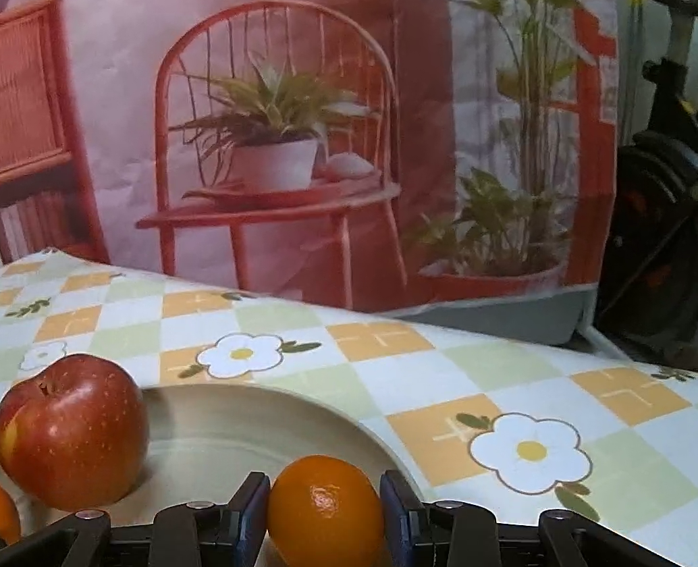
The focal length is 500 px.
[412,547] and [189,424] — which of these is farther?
[189,424]

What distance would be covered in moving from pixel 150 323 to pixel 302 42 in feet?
1.966

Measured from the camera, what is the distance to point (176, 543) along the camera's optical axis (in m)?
0.075

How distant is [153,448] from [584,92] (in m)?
1.014

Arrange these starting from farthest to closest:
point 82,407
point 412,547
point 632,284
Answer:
point 632,284 → point 82,407 → point 412,547

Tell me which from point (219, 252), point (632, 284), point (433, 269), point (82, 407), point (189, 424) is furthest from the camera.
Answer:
point (632, 284)

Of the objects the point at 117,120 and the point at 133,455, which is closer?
the point at 133,455

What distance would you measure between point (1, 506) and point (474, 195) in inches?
35.93

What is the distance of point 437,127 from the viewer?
2.868 ft

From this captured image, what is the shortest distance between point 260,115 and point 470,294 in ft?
1.760

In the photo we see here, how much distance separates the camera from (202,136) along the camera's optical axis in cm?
78.2

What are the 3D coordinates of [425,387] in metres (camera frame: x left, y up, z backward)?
(-0.040, -0.054, -0.258)

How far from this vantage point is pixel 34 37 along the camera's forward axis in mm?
637

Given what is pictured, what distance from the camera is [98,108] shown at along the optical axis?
716 mm

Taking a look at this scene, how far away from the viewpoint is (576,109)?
910mm

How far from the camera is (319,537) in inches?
4.52

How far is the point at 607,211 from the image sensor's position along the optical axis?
1.003 meters

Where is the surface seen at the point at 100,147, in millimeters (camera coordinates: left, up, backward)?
(401, 238, -740)

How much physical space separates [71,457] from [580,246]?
1074mm

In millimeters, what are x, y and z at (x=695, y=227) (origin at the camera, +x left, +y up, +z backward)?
(-704, 143, -850)

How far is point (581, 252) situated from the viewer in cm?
103.2

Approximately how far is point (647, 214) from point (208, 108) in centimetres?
91.4

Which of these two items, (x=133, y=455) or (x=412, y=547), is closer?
(x=412, y=547)
